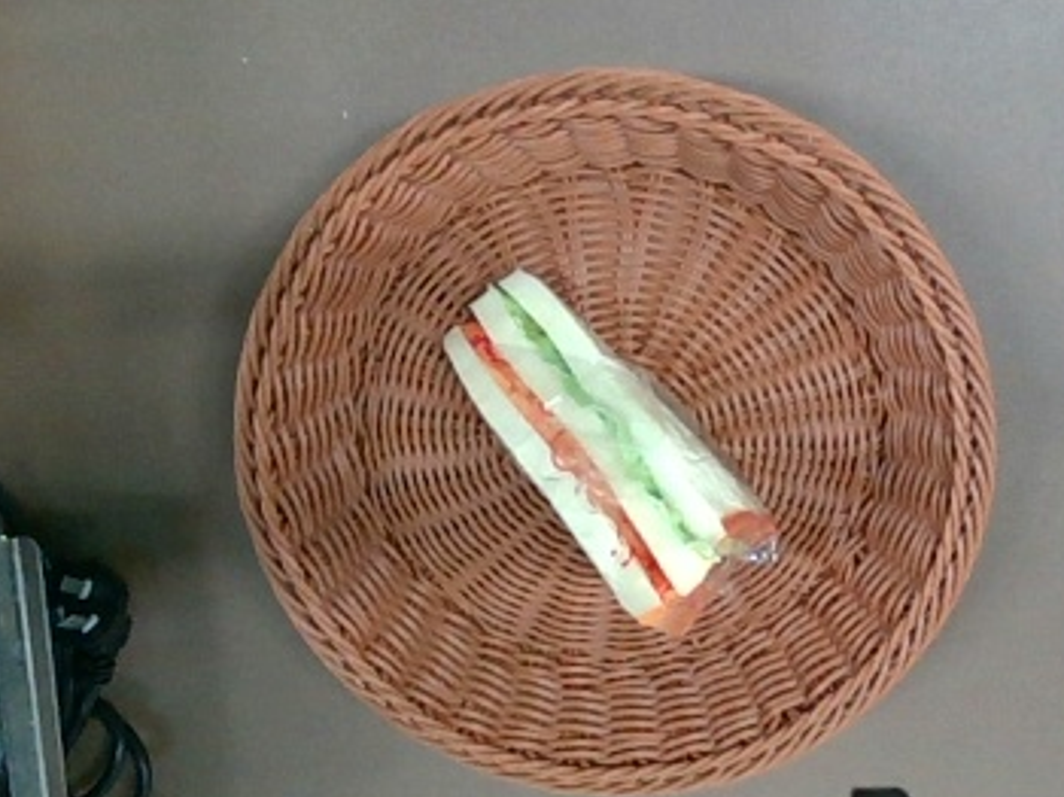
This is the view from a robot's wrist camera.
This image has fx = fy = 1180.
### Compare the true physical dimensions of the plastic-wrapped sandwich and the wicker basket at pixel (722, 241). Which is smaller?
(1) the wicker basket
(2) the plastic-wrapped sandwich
(2) the plastic-wrapped sandwich

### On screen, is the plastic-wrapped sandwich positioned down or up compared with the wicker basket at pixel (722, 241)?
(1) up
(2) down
(2) down

